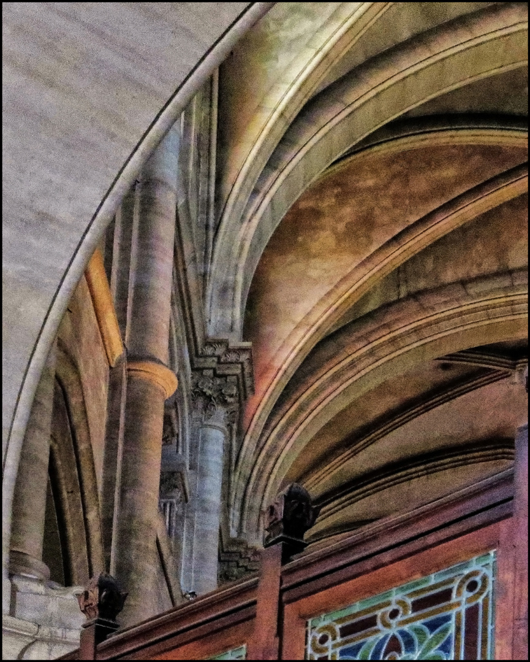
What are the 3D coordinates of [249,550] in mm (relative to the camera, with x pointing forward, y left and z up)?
(16203, 167, -2295)

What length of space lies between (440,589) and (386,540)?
220mm

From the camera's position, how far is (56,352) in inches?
317

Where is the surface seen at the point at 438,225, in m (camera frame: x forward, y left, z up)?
(16.39, -1.84, 1.11)

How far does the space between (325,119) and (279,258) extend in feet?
11.8

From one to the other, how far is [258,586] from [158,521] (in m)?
5.55

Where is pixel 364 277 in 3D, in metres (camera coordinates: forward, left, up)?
(16.30, -1.05, 0.56)

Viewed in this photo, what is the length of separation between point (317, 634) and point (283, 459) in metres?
12.7

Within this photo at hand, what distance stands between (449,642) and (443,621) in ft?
0.21

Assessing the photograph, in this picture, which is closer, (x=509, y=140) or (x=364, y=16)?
(x=364, y=16)

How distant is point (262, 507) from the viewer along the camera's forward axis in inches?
668

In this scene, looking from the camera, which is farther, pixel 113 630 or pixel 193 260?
pixel 193 260

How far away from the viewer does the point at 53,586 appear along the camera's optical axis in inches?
279

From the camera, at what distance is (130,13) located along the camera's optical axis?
19.4 ft

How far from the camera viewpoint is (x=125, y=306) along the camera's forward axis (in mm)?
10188

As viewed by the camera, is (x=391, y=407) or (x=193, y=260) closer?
(x=193, y=260)

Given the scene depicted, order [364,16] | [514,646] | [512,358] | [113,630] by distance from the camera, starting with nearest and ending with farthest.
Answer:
1. [514,646]
2. [113,630]
3. [364,16]
4. [512,358]

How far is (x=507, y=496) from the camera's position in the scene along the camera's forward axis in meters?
4.13

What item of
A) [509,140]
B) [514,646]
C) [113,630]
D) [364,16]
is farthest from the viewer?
[509,140]

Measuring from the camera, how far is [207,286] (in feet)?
43.2

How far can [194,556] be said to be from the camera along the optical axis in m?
13.4

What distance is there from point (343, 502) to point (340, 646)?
1788 centimetres

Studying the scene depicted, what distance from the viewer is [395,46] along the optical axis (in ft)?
43.5
